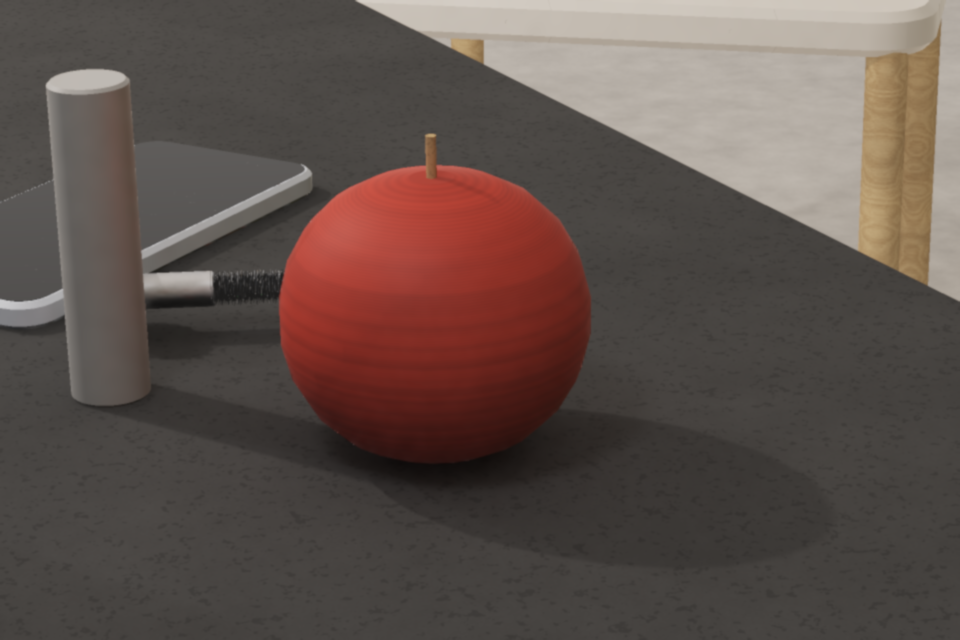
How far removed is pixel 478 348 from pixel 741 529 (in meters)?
0.07

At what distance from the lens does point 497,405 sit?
0.57 m

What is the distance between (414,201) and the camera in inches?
22.56

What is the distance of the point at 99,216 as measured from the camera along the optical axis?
2.019 feet

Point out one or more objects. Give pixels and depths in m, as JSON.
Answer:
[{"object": "cylinder", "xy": [99, 236], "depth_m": 0.617}]

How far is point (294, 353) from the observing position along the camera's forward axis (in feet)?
1.91

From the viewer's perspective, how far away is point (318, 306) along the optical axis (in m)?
0.57

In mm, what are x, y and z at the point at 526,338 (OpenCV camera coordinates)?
(11, 4, 567)

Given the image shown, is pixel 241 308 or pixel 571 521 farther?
pixel 241 308

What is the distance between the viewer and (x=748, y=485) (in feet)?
1.92

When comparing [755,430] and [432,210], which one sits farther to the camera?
[755,430]

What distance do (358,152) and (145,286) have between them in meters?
0.17

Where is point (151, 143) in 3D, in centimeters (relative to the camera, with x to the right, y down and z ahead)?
(-10.8, -5.8, 82.1)

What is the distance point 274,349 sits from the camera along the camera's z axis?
2.199ft

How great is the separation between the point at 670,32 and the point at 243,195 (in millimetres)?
914

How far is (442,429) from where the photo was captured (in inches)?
22.48

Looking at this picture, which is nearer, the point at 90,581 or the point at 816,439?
the point at 90,581

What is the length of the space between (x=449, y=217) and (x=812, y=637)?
12.9 centimetres
